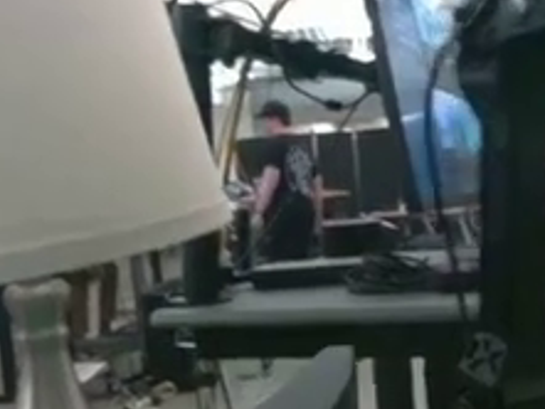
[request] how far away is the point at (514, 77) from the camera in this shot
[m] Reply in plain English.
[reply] The point at (514, 77) has a depth from the camera of 0.497 meters.
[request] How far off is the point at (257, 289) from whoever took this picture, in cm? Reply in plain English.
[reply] The camera is separated from the point at (257, 289) by 117.4 centimeters.
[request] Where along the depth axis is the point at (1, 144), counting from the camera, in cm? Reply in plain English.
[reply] From the viewpoint of this photo, the point at (1, 144) is 43.3 centimeters away.
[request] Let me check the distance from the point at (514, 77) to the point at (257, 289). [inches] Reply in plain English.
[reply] The straight-line distance between the point at (514, 77) and the point at (257, 289) is 28.6 inches.
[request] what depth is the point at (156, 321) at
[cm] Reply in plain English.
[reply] The point at (156, 321) has a depth from the camera of 105.8 centimeters.
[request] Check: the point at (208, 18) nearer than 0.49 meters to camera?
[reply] no
